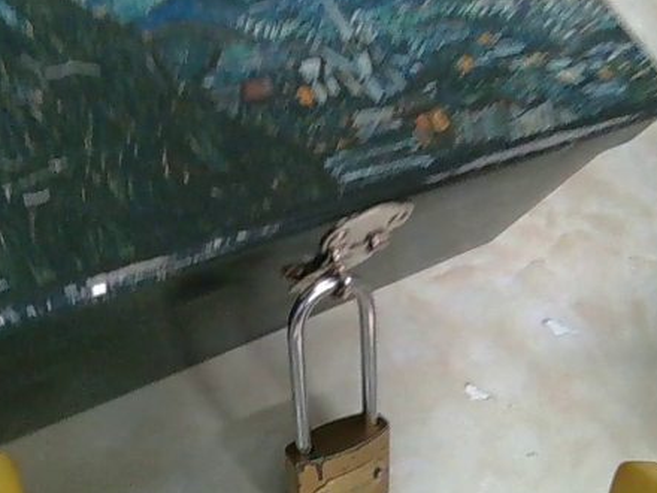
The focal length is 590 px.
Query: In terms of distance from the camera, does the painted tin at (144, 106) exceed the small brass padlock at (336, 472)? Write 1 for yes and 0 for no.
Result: 0
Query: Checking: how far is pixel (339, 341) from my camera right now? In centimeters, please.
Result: 19.6 centimeters
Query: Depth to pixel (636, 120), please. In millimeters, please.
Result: 167 millimeters
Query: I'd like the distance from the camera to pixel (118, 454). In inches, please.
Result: 6.1 inches
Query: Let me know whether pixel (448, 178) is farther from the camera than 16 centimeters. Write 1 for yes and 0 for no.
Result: 0
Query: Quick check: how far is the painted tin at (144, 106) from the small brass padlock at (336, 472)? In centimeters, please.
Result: 10.2 centimeters
